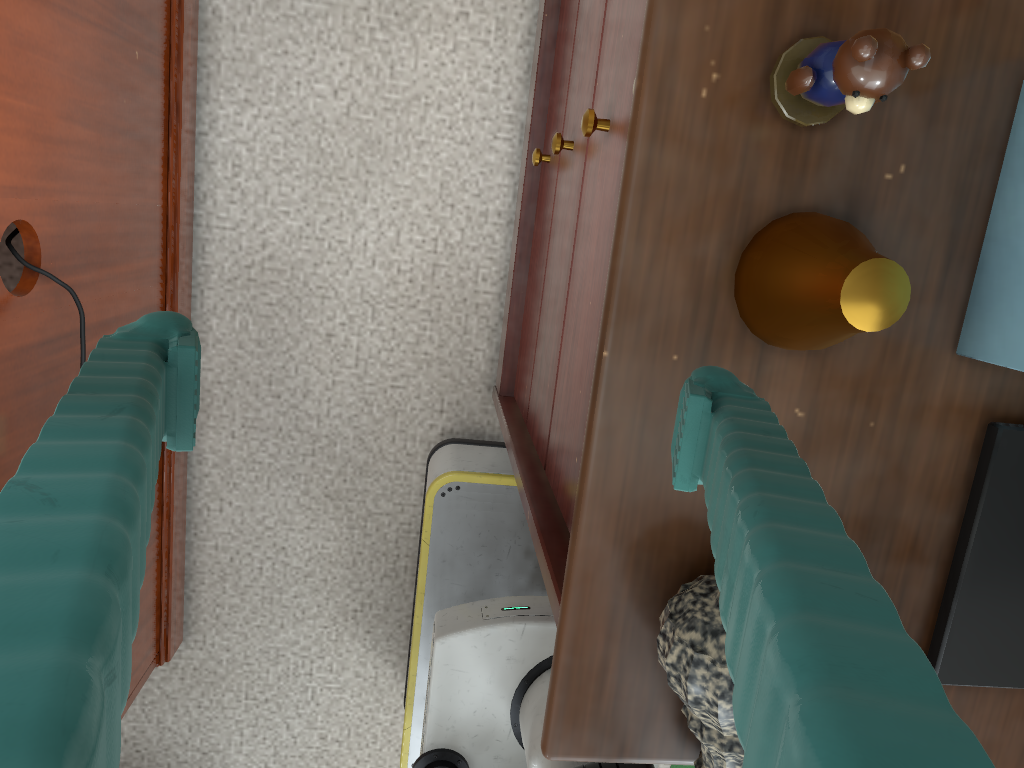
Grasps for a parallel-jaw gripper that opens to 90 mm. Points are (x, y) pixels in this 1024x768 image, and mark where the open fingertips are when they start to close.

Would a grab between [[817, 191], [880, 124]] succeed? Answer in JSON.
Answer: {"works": false, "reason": "misses"}

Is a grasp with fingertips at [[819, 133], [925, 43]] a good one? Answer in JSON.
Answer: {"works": true}

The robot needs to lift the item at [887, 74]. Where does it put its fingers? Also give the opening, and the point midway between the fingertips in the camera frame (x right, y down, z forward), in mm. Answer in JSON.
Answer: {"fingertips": [[847, 13], [872, 130]], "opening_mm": 62, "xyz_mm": [186, -166, 391]}

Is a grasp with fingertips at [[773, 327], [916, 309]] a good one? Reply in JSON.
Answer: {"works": true}

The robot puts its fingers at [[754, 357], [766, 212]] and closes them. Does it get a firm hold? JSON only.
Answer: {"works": false, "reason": "misses"}

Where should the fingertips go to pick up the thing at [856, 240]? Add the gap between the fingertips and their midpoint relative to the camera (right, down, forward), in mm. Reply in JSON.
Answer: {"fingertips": [[835, 360], [855, 216]], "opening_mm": 82, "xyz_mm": [191, -54, 417]}

